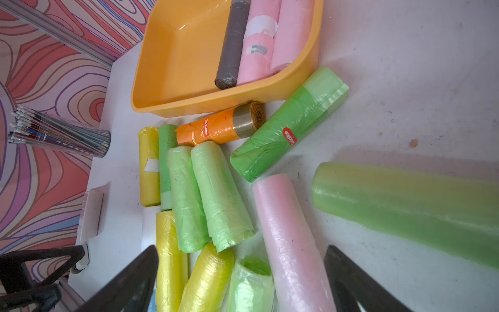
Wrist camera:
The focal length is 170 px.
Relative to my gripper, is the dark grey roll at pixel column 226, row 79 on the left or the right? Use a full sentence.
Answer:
To line up with the dark grey roll at pixel column 226, row 79, the gripper must shift left.
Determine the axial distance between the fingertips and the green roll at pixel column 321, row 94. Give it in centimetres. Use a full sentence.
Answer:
The along-axis distance from the fingertips to the green roll at pixel column 321, row 94 works out to 12.8 centimetres.
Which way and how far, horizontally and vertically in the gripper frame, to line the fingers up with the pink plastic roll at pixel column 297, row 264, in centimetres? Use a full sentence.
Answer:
The in-plane displacement from the gripper axis to the pink plastic roll at pixel column 297, row 264 amounts to 5.2 centimetres right and 7.0 centimetres down.
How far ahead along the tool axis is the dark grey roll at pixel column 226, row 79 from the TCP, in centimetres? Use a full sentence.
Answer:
In the gripper's forward direction, the gap from the tips to the dark grey roll at pixel column 226, row 79 measures 21.8 centimetres.
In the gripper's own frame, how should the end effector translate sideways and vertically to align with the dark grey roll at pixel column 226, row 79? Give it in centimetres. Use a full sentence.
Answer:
The sideways and vertical offset from the gripper's axis to the dark grey roll at pixel column 226, row 79 is 2.5 centimetres left and 6.6 centimetres up.
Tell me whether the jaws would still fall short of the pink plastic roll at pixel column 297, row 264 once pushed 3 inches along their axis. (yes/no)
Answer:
No.
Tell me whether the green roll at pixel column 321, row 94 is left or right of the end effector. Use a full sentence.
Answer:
To grasp the green roll at pixel column 321, row 94, the jaws have to slide right.
